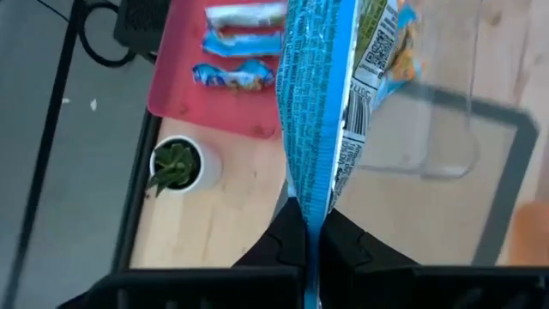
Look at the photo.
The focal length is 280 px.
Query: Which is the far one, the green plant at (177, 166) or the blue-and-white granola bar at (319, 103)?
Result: The green plant
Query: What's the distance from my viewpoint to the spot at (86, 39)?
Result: 52.4 in
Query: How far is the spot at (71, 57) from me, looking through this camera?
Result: 54.2 in
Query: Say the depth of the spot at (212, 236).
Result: 16.1 in
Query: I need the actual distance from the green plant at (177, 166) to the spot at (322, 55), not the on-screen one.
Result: 11.8 in
